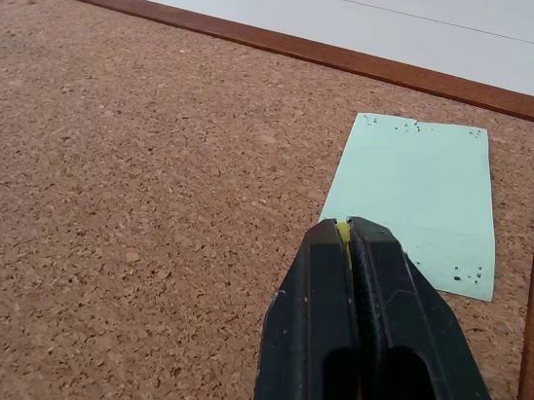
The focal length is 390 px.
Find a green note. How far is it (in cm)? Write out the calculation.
Pixel: (427, 205)
Opposite edges: (328, 193), (492, 215)
Size in the image = sqrt((492 - 328)**2 + (215 - 193)**2) = 165 px
Actual size ~ 5.3 cm
Depth = focal length * actual size / size in the image = 390 * 5.3 / 165 = 12.5 cm
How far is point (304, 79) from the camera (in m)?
0.18
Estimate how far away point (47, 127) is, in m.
0.15
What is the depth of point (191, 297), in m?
0.10
